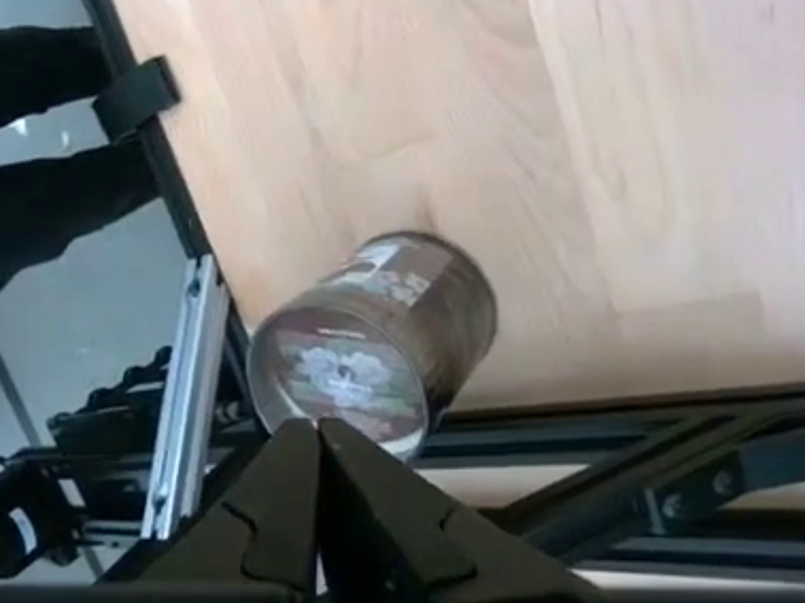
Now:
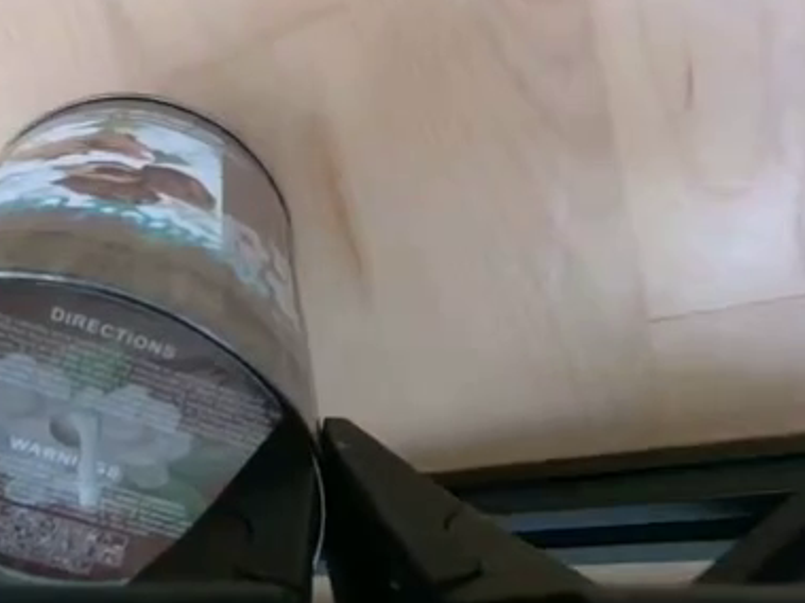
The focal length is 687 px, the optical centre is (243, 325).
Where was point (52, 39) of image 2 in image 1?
[278, 144]
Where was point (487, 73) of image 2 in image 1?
[515, 171]
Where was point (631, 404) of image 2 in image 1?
[611, 367]
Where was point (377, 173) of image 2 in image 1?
[456, 223]
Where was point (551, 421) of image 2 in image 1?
[564, 378]
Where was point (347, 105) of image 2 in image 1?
[439, 185]
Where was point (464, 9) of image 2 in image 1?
[501, 138]
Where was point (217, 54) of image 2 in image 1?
[369, 156]
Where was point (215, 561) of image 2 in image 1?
on the gripper
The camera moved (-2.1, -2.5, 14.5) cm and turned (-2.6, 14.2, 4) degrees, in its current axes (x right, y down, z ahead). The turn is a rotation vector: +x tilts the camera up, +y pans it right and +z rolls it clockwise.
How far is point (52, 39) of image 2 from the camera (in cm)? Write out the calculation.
Same point in image 1: (278, 144)
Lens distortion: small
Without the rotation = (278, 144) rotated by (2.6, -14.2, -4) degrees = (91, 110)
Disparity in y = 110 - 39 = 71 px
Pixels from centre = 110 - 325 = -215 px
Depth = (focal length * move down - pixels from centre * move ahead) / disparity = (687 * (-2.5) - (-215) * 14.5) / 71 = (-1717.5 - (-3117.5)) / 71 = 1400 / 71 = 19.7 cm
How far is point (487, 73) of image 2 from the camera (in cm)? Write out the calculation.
Same point in image 1: (515, 171)
Lens distortion: small
Without the rotation = (515, 171) rotated by (2.6, -14.2, -4) degrees = (323, 136)
Disparity in x = 323 - 487 = -164 px
Pixels from centre = 323 - 243 = 80 px
Depth = (focal length * move right - pixels from centre * move ahead) / disparity = (687 * (-2.1) - 80 * 14.5) / (-164) = (-1442.7 - 1160) / (-164) = -2602.7 / (-164) = 15.9 cm
